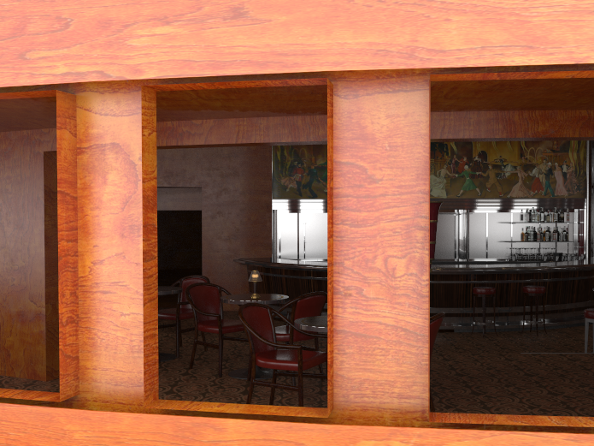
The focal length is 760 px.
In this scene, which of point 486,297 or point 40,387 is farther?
point 486,297

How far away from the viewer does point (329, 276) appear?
3.25 metres

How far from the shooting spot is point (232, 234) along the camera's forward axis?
49.3 feet

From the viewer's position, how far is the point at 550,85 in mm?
4531

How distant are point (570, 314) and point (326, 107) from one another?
9085 mm

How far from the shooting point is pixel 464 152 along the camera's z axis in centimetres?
1514

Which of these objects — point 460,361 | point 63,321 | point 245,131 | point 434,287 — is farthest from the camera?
point 434,287

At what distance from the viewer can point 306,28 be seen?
10.3 ft

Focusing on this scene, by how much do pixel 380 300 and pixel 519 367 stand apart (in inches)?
177

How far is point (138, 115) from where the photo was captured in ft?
11.7

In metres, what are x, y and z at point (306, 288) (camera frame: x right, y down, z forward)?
(0.17, 1.15, 13.22)

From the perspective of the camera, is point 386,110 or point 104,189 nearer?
point 386,110

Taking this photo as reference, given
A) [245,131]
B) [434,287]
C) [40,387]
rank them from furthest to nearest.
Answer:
[434,287]
[40,387]
[245,131]

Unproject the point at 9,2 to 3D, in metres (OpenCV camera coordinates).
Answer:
(-1.31, -1.01, 3.50)

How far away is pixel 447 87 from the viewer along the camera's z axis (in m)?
4.62

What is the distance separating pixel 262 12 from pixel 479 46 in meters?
0.90

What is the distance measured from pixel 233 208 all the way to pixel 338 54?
12.0 m

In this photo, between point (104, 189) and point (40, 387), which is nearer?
point (104, 189)

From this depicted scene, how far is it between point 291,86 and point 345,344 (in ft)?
6.07

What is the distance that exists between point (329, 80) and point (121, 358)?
1619 mm

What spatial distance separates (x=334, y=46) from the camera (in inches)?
123

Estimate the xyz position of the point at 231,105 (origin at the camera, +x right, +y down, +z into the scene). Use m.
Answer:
(-0.46, -0.82, 5.36)

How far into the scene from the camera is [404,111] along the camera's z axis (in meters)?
3.30
